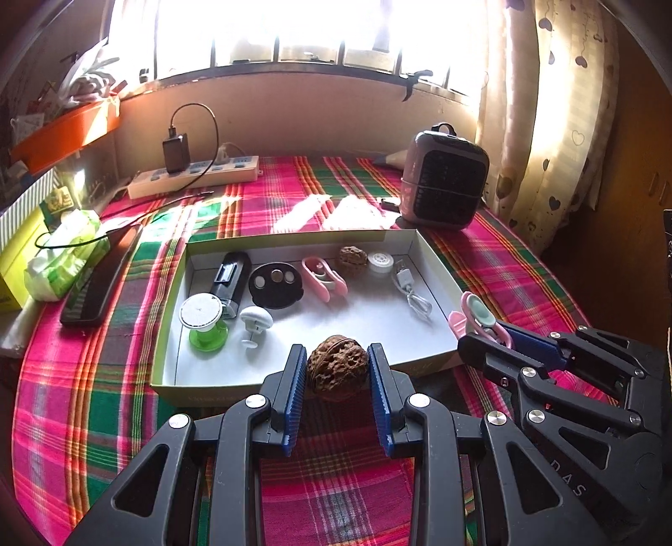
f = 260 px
Would an on-camera flash light the white round cap located at <380, 263> less strongly than the green spool? yes
If pixel size alone were used to judge real size, would that method overestimate or underestimate the brown walnut relative to the white hook? overestimate
Printed on a clear overhead transparency and flipped over, which side of the green spool would the white round cap located at <380, 263> show up on, right or left? left
If the gripper traveled in a straight line from the camera to each object, which trip would be longer, the white round cap located at <380, 263> or the brown walnut? the white round cap
Splitting the picture with one vertical line so the green spool and the pink clip land on different sides, which side gets the pink clip: left or right? right
If a scanner read this picture from top to bottom, which of the white round cap located at <380, 263> or the brown walnut would get scanned first? the white round cap
